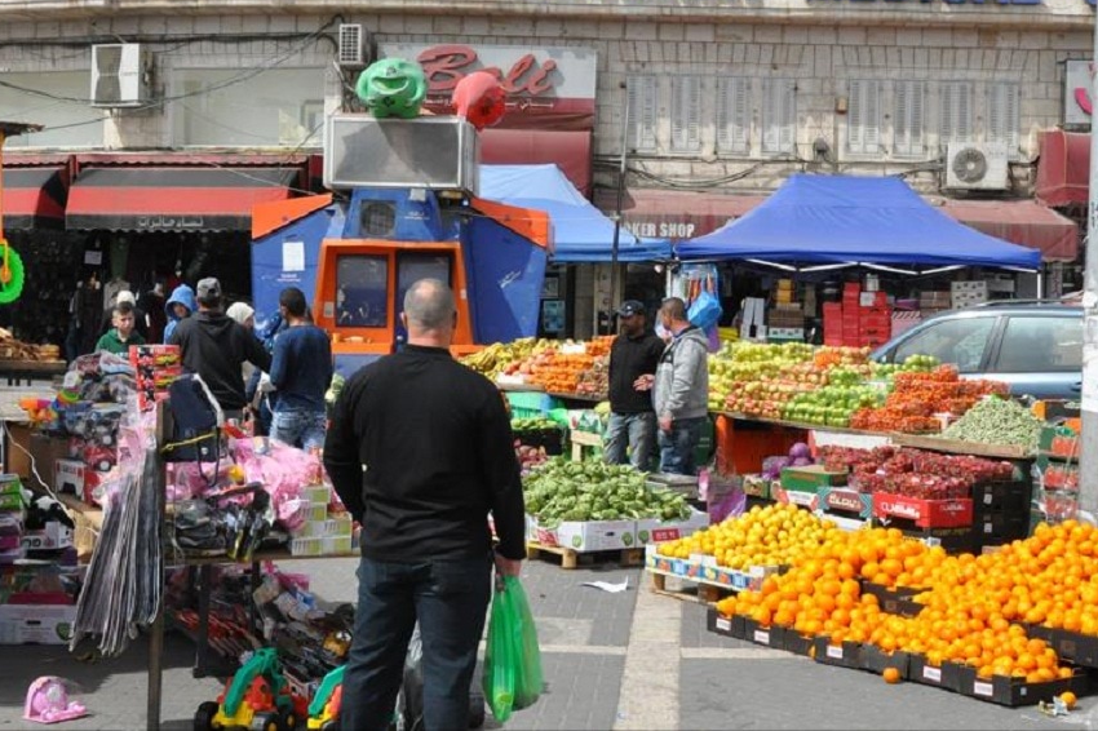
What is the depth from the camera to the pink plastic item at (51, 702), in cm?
692.6
